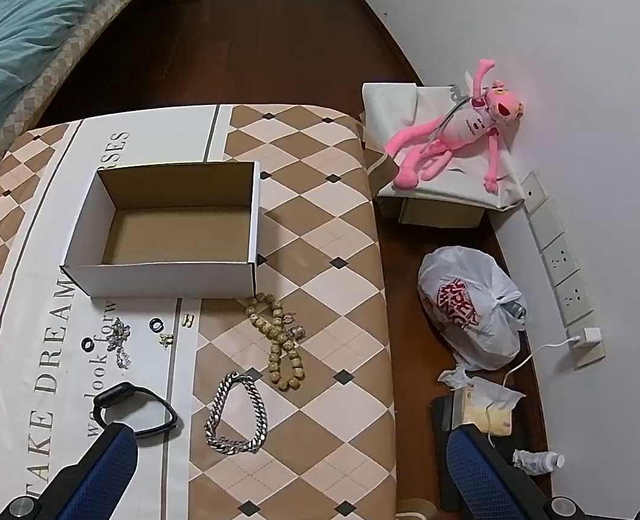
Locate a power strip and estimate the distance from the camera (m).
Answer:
(565,266), 0.668 m

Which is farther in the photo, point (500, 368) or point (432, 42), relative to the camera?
point (432, 42)

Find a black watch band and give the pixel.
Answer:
(137, 407)

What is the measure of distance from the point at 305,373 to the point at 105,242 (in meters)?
0.262

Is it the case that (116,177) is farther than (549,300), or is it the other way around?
(549,300)

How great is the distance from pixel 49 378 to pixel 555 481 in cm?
94.6

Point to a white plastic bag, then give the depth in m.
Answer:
(468, 307), 0.692 m

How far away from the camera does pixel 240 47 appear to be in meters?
1.464

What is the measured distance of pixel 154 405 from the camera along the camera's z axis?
29.3cm

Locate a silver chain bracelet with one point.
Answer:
(237, 414)

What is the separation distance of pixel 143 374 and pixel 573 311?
2.532ft

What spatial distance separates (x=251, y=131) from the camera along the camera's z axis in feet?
1.598

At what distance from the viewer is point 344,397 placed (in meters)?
0.321

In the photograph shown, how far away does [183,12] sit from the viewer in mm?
1701

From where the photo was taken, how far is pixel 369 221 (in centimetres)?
42.7

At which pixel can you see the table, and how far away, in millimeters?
[325, 285], 378 millimeters

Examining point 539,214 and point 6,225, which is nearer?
point 6,225

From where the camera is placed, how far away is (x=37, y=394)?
275 mm

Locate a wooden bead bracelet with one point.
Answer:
[283, 342]

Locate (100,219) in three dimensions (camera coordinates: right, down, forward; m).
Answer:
(-0.235, -0.052, 0.353)

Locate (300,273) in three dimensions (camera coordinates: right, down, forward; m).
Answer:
(-0.020, 0.014, 0.381)

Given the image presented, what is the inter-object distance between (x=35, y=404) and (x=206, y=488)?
0.198 metres

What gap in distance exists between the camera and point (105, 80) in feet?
4.200
